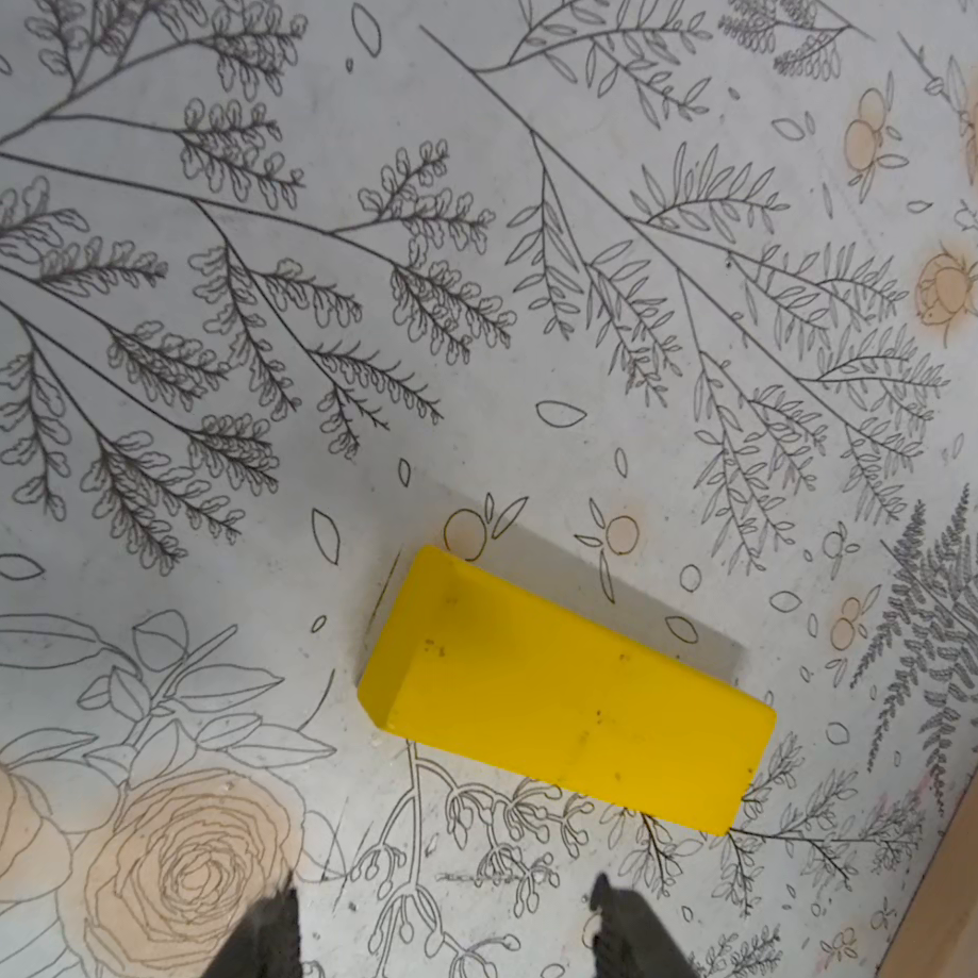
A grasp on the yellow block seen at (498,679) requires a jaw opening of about 0.029 m.
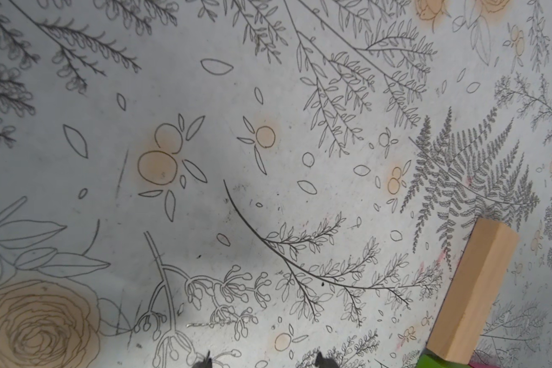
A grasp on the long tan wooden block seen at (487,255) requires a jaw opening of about 0.029 m.
